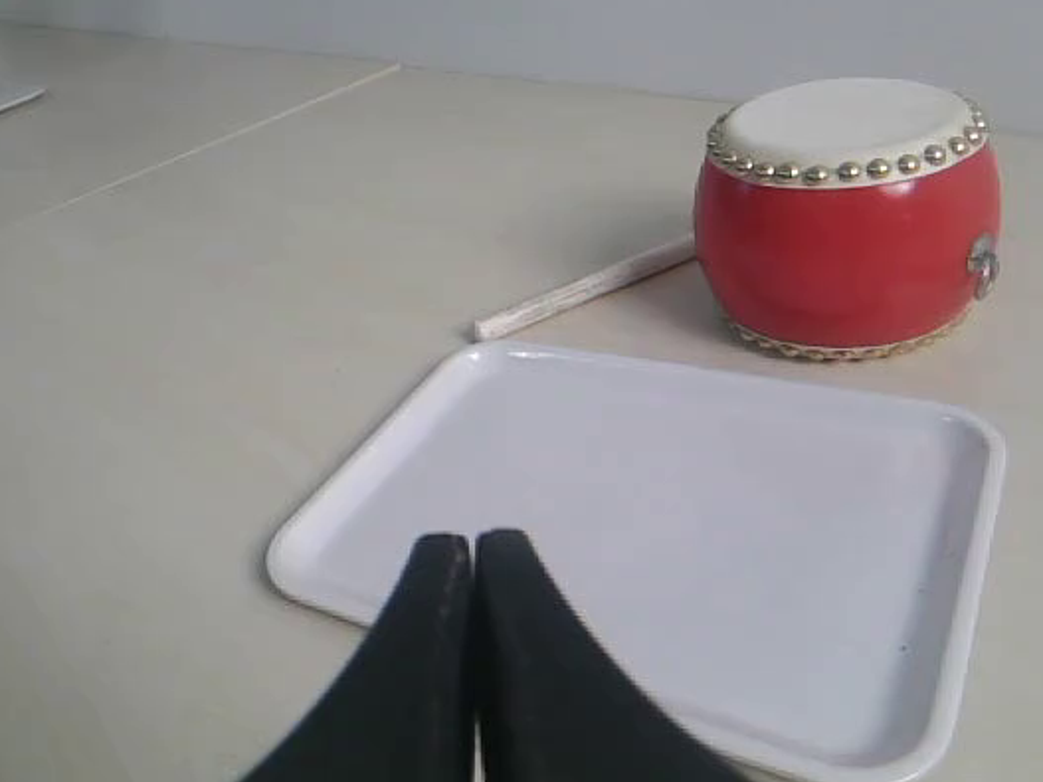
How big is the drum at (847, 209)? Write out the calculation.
True size: about 14.2 cm
Edges: (847, 80), (847, 357)
Apparent size = 357 - 80 = 277 px
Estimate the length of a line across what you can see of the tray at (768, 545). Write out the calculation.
True size: about 26.5 cm
Edges: (326, 484), (976, 614)
Apparent size = sqrt((976 - 326)^2 + (614 - 484)^2) = 663 px
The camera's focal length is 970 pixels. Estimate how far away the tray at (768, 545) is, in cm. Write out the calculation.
Distance from the camera = focal length * true size / apparent size = 970 * 26.5 / 663 = 38.8 cm
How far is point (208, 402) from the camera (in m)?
0.55
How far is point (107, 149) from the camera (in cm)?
101.0
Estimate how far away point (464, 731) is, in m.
0.09
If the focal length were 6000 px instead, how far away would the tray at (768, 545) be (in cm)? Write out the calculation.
Distance from the camera = focal length * true size / apparent size = 6000 * 26.5 / 663 = 239.8 cm
